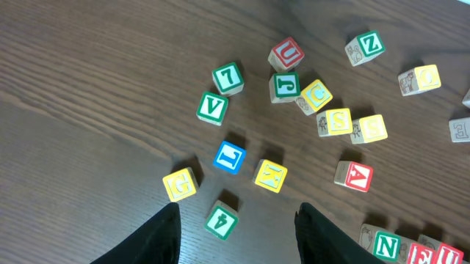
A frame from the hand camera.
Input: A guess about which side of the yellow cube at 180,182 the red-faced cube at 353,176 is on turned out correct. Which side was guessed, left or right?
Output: right
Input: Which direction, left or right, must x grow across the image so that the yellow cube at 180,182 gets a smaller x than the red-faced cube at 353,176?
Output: right
